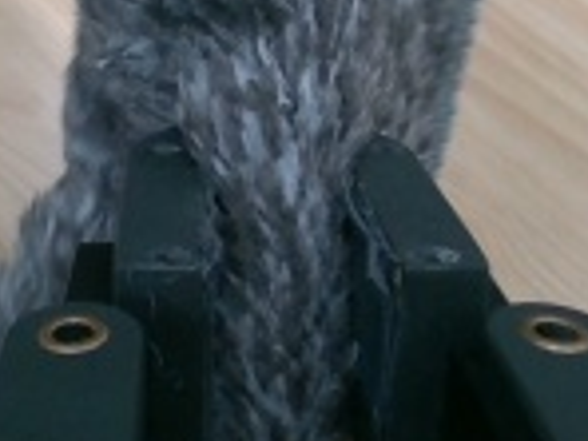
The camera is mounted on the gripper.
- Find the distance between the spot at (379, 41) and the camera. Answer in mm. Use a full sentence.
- The spot at (379, 41) is at a depth of 105 mm.
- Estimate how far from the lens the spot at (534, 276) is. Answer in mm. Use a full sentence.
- The range from the camera to the spot at (534, 276) is 266 mm.
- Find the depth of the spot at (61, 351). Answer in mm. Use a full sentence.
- The spot at (61, 351) lies at roughly 67 mm from the camera.
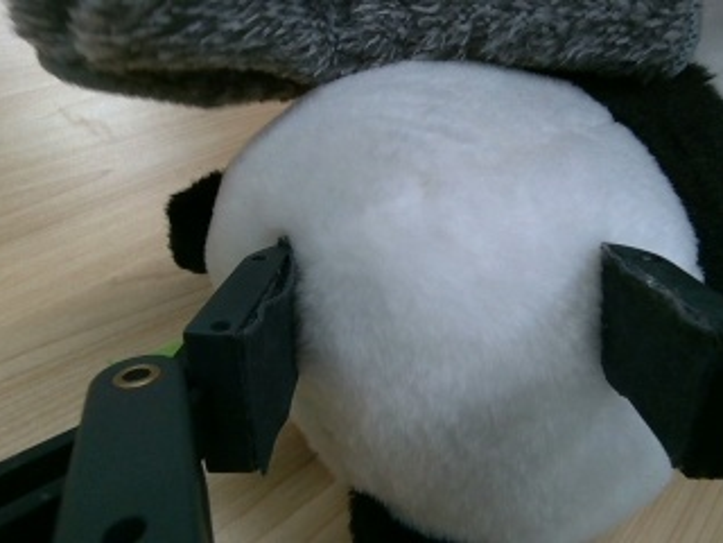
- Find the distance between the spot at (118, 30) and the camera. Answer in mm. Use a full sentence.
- The spot at (118, 30) is at a depth of 106 mm.
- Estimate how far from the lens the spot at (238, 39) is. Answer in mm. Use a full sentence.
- The range from the camera to the spot at (238, 39) is 111 mm.
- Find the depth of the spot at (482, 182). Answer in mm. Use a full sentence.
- The spot at (482, 182) lies at roughly 88 mm from the camera.
